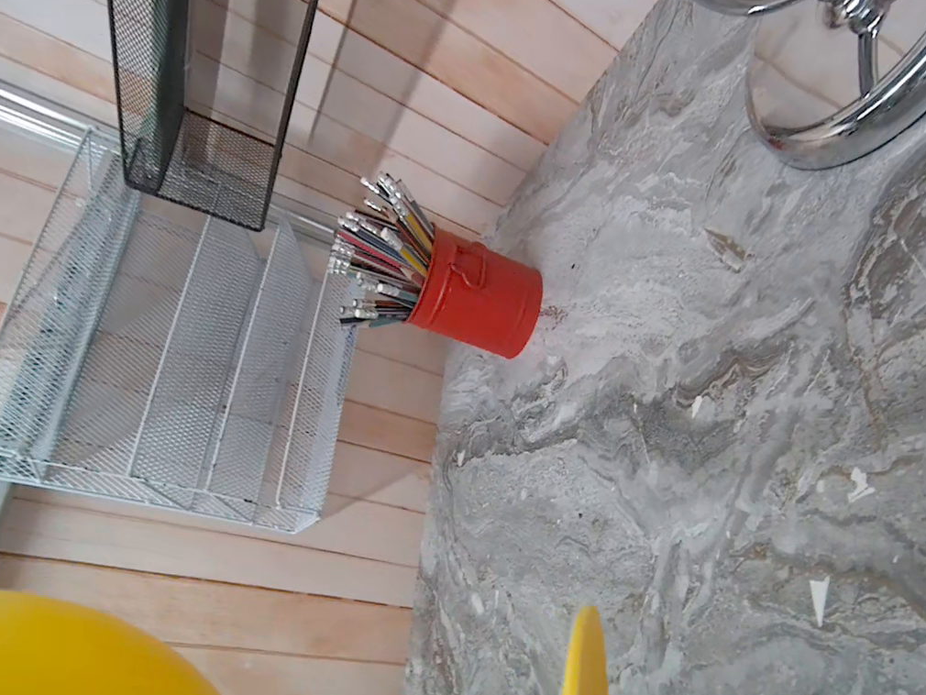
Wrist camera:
### Is the red pencil cup at (480, 290) less broad than 20 cm? Reply YES or NO.
YES.

### left or right: which way does the red pencil cup at (480, 290) go to reach the rack at (169, 358)?
left

